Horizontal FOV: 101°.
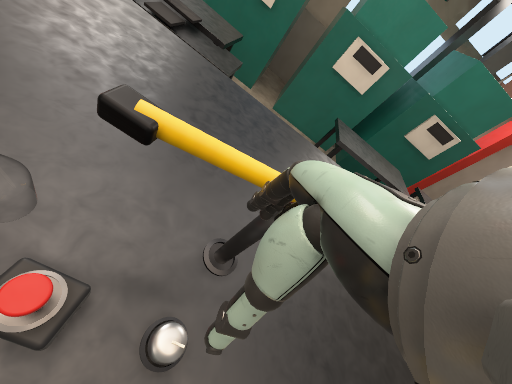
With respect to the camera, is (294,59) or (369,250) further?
(294,59)

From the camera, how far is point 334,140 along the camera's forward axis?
3468 millimetres

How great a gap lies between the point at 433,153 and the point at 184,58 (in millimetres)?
3531

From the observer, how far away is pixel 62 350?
35.1 centimetres

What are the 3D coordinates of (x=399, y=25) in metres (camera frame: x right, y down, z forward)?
(1.672, -1.939, 2.472)

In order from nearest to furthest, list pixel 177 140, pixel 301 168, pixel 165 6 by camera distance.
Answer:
pixel 301 168 < pixel 177 140 < pixel 165 6

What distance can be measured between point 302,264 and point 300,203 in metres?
0.034

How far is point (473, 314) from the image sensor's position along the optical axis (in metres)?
0.033

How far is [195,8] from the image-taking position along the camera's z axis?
6.555ft

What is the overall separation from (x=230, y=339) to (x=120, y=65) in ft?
3.238

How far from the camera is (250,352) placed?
0.506m

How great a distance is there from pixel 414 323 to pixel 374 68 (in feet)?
11.168

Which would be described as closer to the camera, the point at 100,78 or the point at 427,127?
the point at 100,78

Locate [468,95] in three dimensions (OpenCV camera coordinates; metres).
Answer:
(2.628, -1.194, 2.624)

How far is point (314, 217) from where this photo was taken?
0.087m

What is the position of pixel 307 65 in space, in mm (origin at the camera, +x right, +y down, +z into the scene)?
(696, -1710, 2869)

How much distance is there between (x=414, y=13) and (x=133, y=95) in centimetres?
342.6

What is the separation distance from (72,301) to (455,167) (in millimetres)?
5599

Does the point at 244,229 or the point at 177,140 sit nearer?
the point at 177,140

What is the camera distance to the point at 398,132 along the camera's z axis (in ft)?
9.872

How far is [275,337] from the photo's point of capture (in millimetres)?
559

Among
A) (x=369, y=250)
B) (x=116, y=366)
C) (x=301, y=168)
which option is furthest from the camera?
(x=116, y=366)

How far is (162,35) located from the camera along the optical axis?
3.474 ft
